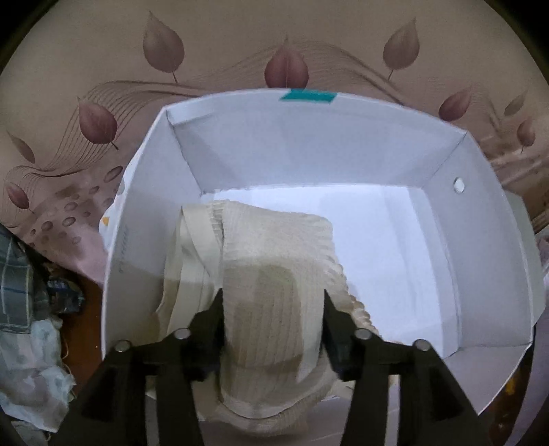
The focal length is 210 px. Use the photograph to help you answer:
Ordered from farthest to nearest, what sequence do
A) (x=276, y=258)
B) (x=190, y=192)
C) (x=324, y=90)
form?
(x=324, y=90), (x=190, y=192), (x=276, y=258)

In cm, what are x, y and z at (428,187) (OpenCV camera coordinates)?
(21.2, -6.5, 22.8)

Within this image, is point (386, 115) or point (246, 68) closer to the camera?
point (386, 115)

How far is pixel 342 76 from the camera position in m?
0.224

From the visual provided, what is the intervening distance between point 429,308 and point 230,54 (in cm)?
38.3

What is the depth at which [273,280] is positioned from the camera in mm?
97

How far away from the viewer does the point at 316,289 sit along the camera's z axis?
3.87 inches

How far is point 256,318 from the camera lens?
0.088 metres

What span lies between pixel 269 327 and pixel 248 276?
26mm

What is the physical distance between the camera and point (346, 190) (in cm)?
23.2

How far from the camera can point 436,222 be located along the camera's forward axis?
21.6cm

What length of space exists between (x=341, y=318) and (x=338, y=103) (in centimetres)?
15.4

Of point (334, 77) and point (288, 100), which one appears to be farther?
point (334, 77)

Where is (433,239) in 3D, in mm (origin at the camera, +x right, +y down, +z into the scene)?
(201, 6, 210)

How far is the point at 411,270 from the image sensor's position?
0.199 m

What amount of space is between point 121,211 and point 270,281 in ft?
0.284

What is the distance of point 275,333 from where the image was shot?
0.086m
